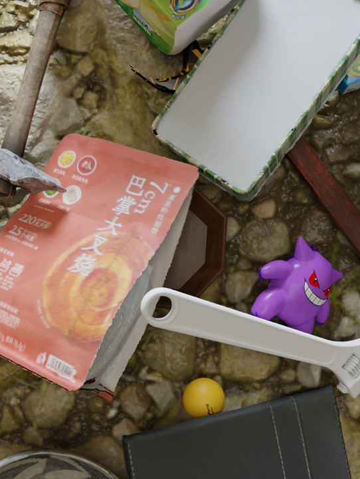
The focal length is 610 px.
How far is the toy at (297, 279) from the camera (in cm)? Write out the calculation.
Opposite edges: (300, 236), (269, 320)
Actual size ≈ 8.4 cm
Apparent size = √((300 - 269)² + (320 - 236)²) = 90 px
Distance = focal length × actual size / apparent size = 610 × 8.4 / 90 = 56.9 cm
